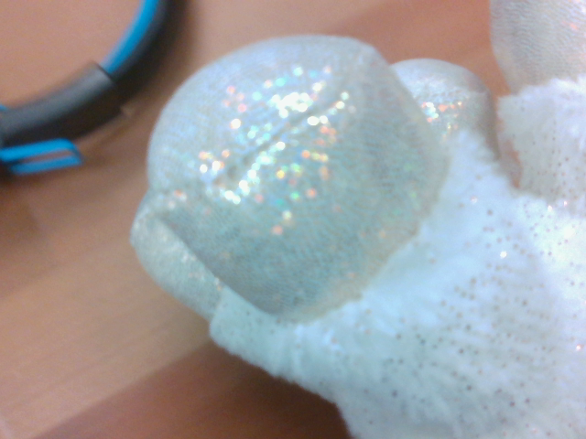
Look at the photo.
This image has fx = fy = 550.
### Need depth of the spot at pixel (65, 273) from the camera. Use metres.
0.171 metres from the camera.

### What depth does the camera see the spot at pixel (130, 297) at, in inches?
The spot at pixel (130, 297) sits about 6.7 inches away.

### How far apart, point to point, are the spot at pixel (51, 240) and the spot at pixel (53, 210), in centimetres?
It comes to 0.9 centimetres.

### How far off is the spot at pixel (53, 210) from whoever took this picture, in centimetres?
Its depth is about 17.4 centimetres.

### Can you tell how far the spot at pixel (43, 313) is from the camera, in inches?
About 6.6 inches.

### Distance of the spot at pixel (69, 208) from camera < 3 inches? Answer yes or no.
No.

